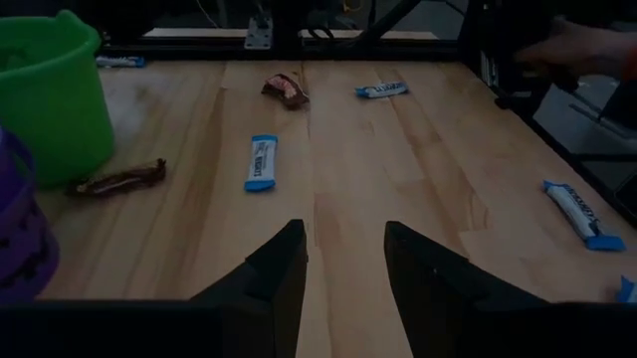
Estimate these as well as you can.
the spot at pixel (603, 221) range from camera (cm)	34.6
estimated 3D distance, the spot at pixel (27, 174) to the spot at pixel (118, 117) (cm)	23.2
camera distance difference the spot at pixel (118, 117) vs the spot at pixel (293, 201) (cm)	10.4
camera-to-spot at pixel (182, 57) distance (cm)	61.0
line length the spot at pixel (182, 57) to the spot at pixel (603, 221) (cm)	68.8
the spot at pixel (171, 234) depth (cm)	30.8
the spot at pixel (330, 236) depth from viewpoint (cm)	31.5
